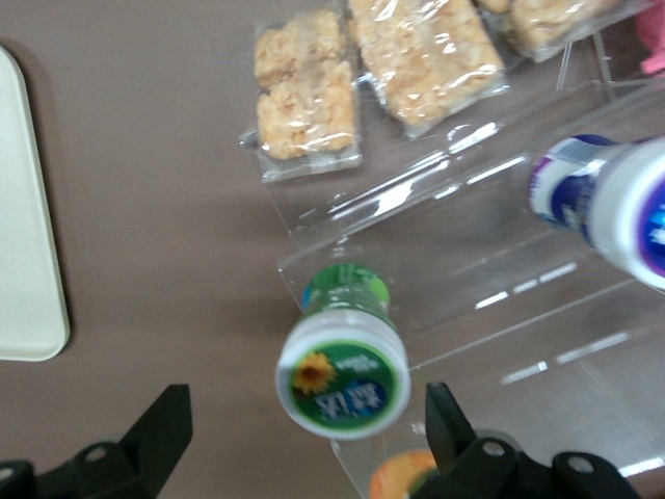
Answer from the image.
1. Which direction, left or right, do you sweep the blue-lidded jar seen at column 613, row 208 to get it closer to the gripper, as the camera sees it?
Left
2. If the robot pushed the blue-lidded jar seen at column 613, row 208 sideways toward the green gum seen at column 342, row 366, would it push to the left or right, as seen by the camera?
Left
